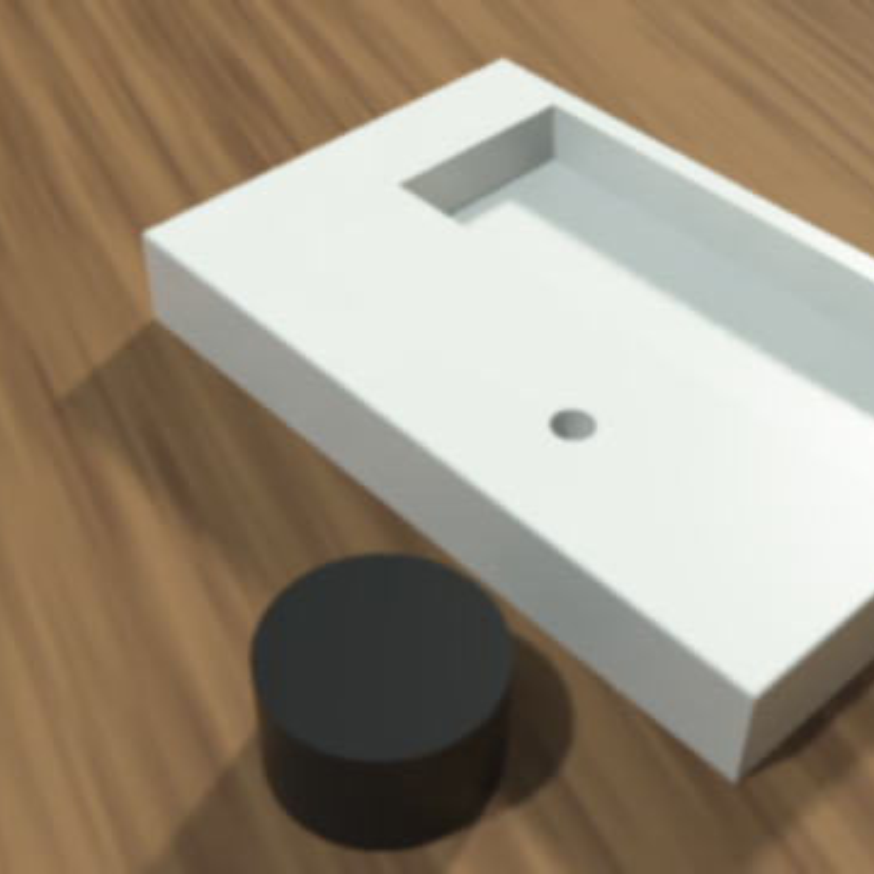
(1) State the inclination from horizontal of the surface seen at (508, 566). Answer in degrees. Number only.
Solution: 90
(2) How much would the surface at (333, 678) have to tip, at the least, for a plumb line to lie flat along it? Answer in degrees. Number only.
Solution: 90
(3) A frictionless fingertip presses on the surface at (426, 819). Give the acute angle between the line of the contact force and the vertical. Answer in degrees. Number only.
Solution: 90
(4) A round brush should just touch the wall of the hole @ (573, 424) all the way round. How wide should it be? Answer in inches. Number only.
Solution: 0.3
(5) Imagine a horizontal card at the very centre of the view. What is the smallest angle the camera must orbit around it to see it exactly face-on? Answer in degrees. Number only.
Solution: 46
